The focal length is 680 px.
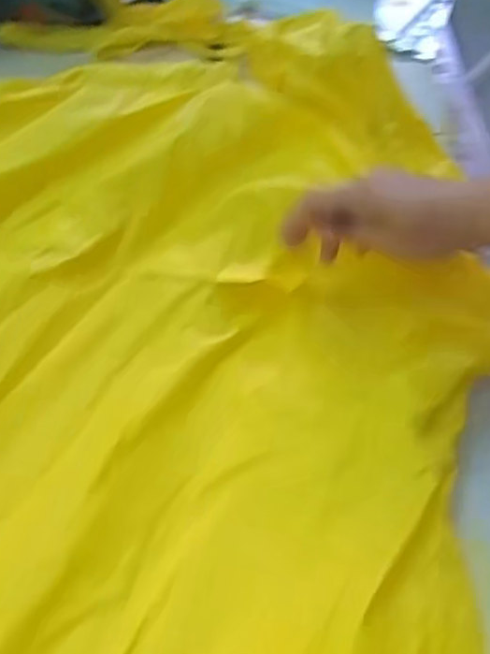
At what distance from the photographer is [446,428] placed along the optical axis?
45.4cm

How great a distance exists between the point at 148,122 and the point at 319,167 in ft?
0.520

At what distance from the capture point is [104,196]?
0.568 meters

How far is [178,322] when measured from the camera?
523mm

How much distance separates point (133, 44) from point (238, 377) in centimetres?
48.9

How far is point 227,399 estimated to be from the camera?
0.488m

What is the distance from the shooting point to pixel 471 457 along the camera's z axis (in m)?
0.493

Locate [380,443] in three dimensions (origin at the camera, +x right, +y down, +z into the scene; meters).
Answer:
(0.087, 0.074, 0.453)

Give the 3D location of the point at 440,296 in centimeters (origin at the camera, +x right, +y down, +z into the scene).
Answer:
(14.2, -2.3, 49.6)

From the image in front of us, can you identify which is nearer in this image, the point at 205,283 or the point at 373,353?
the point at 373,353

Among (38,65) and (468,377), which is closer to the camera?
(468,377)

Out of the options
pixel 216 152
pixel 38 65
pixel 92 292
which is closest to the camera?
pixel 92 292

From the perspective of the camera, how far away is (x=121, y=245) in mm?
558

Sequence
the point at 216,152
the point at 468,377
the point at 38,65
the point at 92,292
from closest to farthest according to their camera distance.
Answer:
the point at 468,377
the point at 92,292
the point at 216,152
the point at 38,65

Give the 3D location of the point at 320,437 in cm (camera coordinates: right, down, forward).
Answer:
(5.0, 7.2, 46.5)

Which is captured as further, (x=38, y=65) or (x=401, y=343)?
(x=38, y=65)

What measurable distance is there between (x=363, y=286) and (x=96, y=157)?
0.822ft

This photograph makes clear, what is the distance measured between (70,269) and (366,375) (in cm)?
23.7

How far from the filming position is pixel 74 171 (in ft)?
1.859

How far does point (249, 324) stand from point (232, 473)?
119 millimetres

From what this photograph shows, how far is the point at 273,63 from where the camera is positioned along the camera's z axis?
68.7 centimetres

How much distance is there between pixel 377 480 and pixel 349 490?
0.019 m

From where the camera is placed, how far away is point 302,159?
0.593 metres
